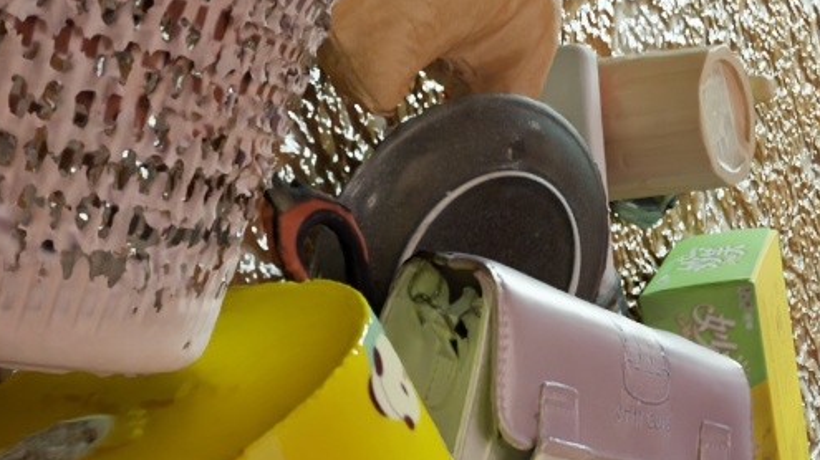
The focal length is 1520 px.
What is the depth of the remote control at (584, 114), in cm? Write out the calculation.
Edge pixels: (571, 44), (589, 298)
Real size parallel to the image plane ≈ 13.7 cm
Size in pixels = √((589 − 571)² + (298 − 44)²) = 255 px
Depth = focal length × real size ÷ size in pixels = 1520 × 13.7 ÷ 255 = 81.7 cm
